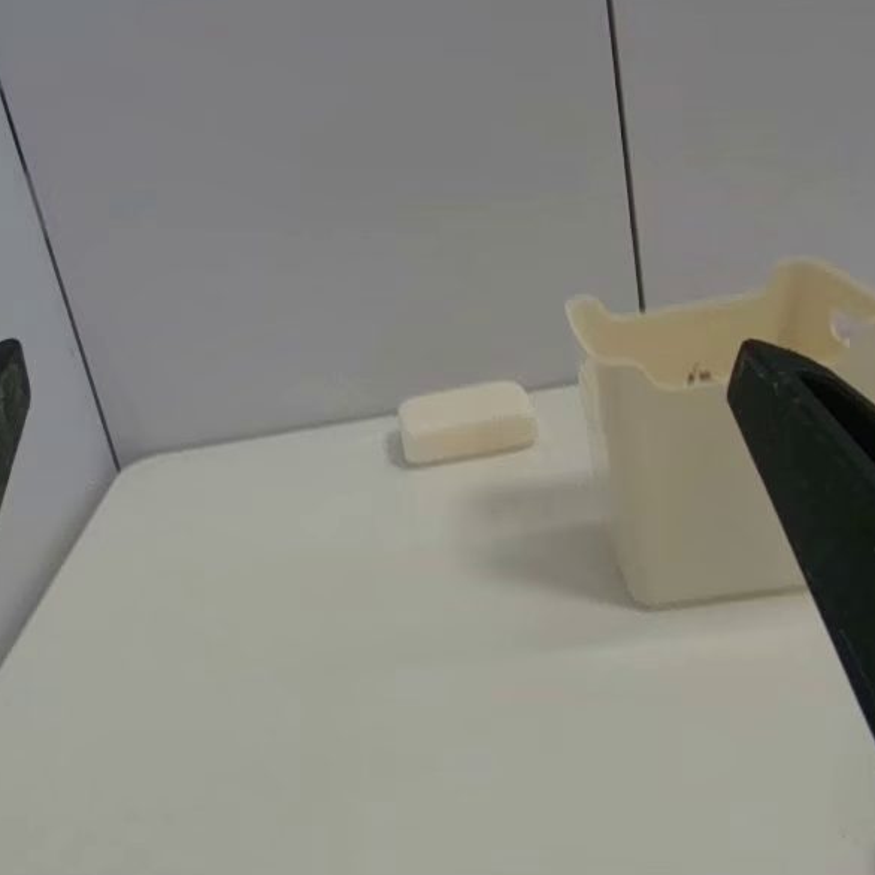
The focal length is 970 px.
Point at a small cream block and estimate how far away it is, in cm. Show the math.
Pixel: (466, 423)
Edges: (399, 434), (534, 411)
Apparent size = sqrt((534 - 399)^2 + (434 - 411)^2) = 137 px
True size: about 8.8 cm
Depth = focal length * true size / apparent size = 970 * 8.8 / 137 = 62.3 cm
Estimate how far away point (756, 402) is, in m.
0.116
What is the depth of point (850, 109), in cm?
60.1
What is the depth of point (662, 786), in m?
0.357
